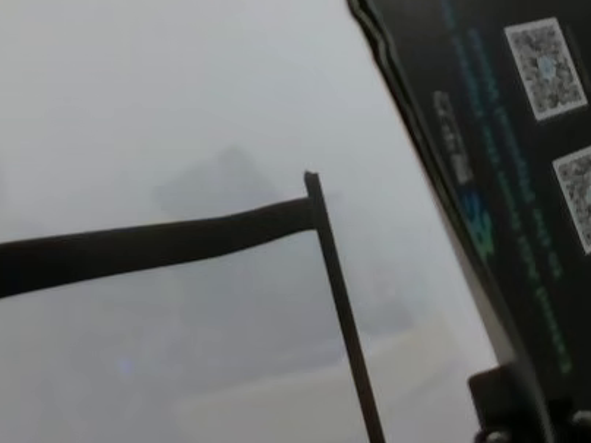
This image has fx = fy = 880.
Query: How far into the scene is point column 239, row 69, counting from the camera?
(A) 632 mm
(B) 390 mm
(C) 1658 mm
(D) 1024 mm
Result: B
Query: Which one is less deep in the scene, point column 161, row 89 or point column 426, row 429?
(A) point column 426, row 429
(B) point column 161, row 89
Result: B
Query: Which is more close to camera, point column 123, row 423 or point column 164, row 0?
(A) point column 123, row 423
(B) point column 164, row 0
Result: A
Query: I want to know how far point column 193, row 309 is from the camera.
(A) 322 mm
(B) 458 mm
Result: A
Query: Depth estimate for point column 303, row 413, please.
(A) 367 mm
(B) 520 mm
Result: A
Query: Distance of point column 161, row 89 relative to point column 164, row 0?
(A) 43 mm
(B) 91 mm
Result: A
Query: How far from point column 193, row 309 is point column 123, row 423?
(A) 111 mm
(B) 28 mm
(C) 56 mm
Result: C
